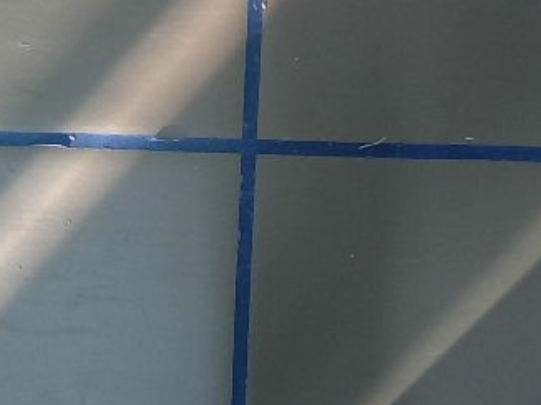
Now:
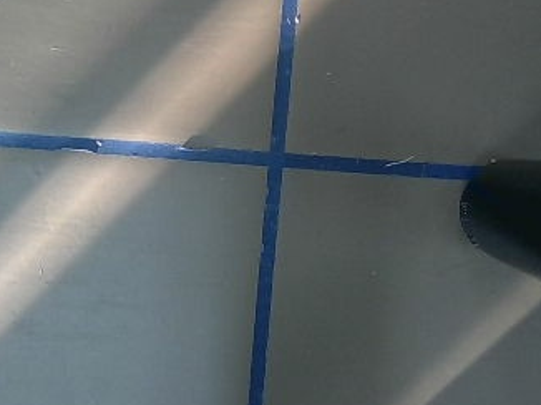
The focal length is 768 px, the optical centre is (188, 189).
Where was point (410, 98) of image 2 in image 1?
[381, 79]
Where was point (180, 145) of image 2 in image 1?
[152, 136]
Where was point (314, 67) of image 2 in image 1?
[283, 52]
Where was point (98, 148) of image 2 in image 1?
[71, 142]
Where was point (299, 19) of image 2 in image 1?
[266, 4]
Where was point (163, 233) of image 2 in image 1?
[139, 224]
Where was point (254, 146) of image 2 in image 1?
[226, 134]
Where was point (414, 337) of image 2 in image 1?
[395, 319]
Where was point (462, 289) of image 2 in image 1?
[441, 269]
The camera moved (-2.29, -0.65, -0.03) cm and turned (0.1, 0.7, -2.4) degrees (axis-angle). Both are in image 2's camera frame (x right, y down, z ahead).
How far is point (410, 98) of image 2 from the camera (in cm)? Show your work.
Match in image 1: (381, 79)
Lens distortion: small
Without the rotation = (381, 79) rotated by (-0.1, -0.7, 2.4) degrees = (375, 89)
Shift in x = 375 − 410 = -35 px
Pixels from centre = 375 − 188 = 187 px
Depth = (focal length × move right − pixels from centre × move ahead) / shift = (768 × (-2.29) − 187 × (-0.03)) / (-35) = (-1758.72 − (-5.61)) / (-35) = -1753.11 / (-35) = 50.1 cm
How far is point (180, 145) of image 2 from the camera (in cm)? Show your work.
Match in image 1: (152, 136)
Lens distortion: small
Without the rotation = (152, 136) rotated by (-0.1, -0.7, 2.4) degrees = (145, 136)
Shift in x = 145 − 180 = -35 px
Pixels from centre = 145 − 188 = -43 px
Depth = (focal length × move right − pixels from centre × move ahead) / shift = (768 × (-2.29) − (-43) × (-0.03)) / (-35) = (-1758.72 − 1.29) / (-35) = -1760.01 / (-35) = 50.3 cm
